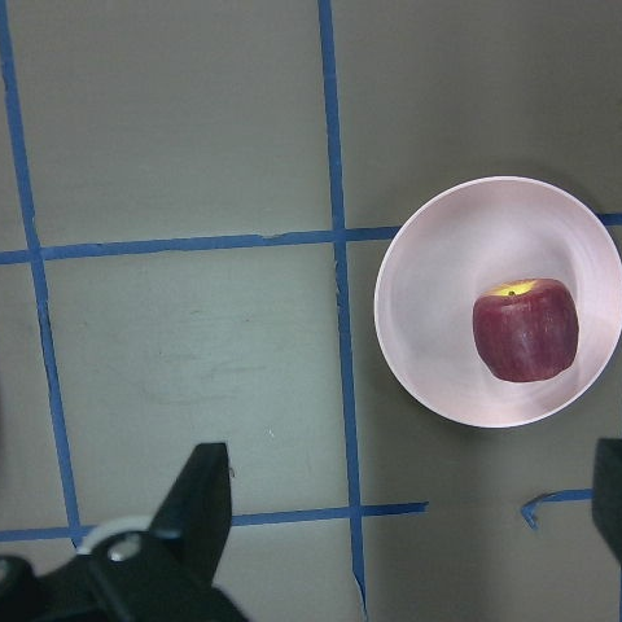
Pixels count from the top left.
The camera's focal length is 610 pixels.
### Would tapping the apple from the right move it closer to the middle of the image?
yes

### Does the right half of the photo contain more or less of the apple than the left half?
more

